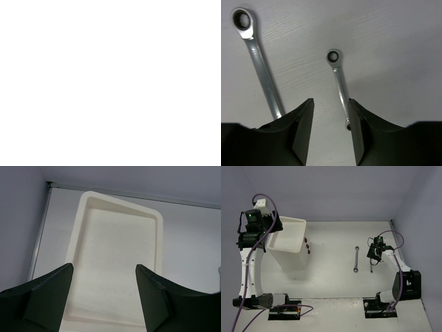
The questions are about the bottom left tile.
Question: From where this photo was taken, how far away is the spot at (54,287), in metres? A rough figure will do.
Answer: 0.10 metres

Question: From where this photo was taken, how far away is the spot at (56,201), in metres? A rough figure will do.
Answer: 0.58 metres

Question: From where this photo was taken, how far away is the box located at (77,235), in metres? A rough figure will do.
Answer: 0.26 metres

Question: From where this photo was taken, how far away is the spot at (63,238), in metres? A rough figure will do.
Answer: 0.54 metres

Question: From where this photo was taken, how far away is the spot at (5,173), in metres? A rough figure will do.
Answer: 0.36 metres

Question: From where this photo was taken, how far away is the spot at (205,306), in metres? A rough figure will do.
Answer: 0.05 metres

